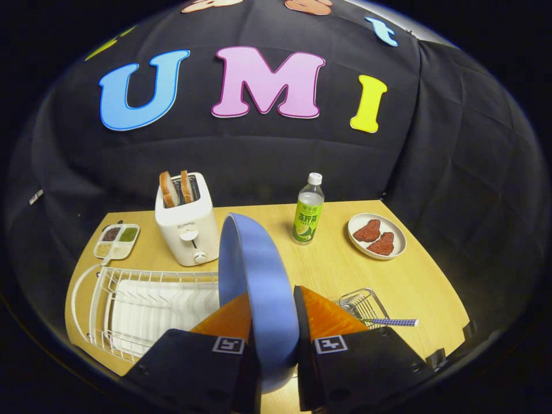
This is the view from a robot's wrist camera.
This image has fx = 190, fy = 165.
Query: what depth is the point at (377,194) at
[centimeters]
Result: Estimated at 90.1 cm.
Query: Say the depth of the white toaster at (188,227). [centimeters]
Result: The camera is 32.1 cm from the white toaster at (188,227).
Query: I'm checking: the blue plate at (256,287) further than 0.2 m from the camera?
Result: no
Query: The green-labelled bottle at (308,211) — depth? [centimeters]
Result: About 41.1 cm from the camera.
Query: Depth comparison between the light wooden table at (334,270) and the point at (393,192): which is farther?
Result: The farther one is the point at (393,192).
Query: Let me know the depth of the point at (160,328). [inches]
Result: 9.1 in.
